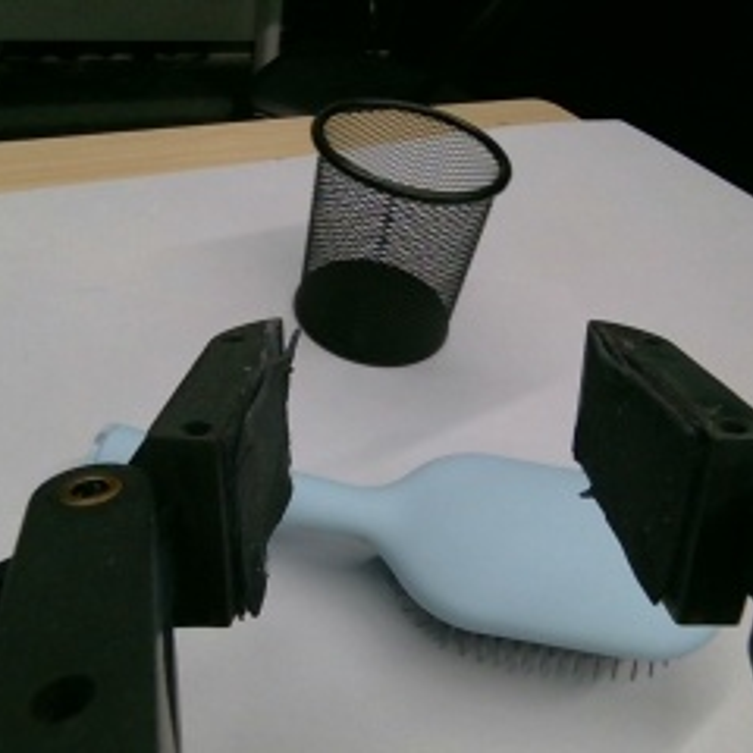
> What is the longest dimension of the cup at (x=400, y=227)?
0.126m
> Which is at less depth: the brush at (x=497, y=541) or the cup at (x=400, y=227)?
the brush
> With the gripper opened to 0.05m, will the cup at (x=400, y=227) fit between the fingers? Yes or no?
no
